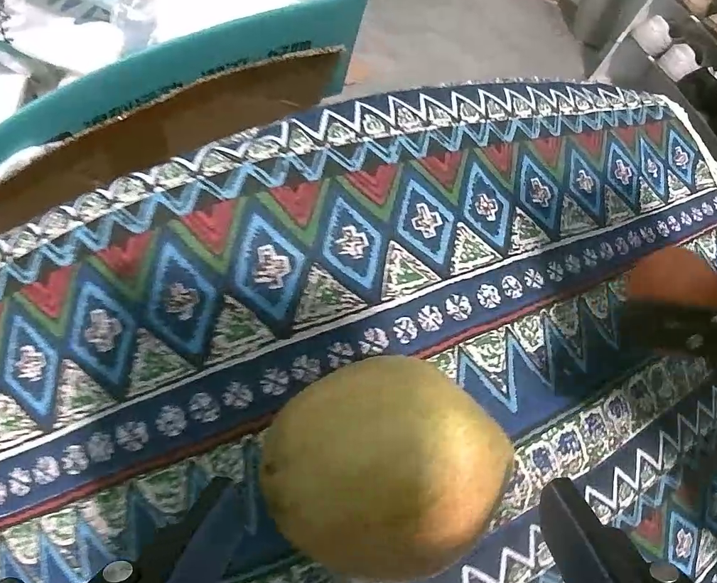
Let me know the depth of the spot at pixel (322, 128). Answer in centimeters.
18.2

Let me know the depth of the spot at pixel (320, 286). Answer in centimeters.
17.1

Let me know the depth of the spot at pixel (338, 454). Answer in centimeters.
9.9

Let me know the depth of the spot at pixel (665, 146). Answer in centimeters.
23.9

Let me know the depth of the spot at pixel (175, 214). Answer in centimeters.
15.4

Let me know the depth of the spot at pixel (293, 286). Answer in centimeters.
16.7

